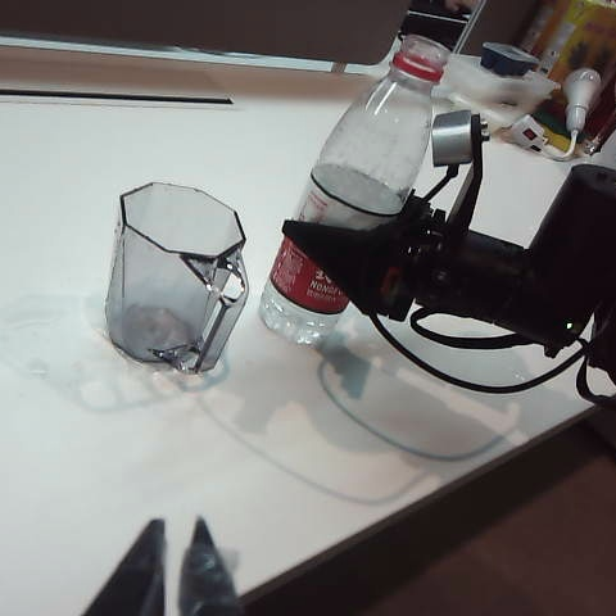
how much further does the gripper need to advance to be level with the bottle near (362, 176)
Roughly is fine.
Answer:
30 cm
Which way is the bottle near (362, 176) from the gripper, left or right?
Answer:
Right
